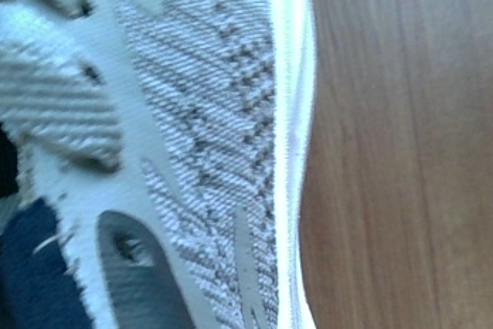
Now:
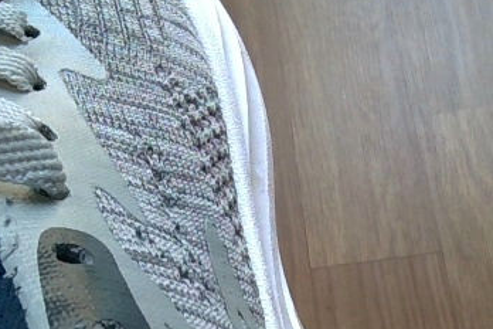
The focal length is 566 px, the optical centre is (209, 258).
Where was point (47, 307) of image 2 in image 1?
moved
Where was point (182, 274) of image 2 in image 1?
moved
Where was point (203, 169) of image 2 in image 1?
moved
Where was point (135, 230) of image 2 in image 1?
moved
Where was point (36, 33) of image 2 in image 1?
moved
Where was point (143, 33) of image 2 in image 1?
moved
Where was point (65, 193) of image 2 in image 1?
moved
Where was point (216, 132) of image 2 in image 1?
moved
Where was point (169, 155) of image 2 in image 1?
moved
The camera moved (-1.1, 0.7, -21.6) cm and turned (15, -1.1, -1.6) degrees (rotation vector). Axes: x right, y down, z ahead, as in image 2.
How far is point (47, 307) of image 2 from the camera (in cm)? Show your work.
Match in image 1: it moved, so can't triangulate
Estimated depth ~ 6.7 cm
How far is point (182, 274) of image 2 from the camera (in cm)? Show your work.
Match in image 1: it moved, so can't triangulate
Estimated depth ~ 8.7 cm
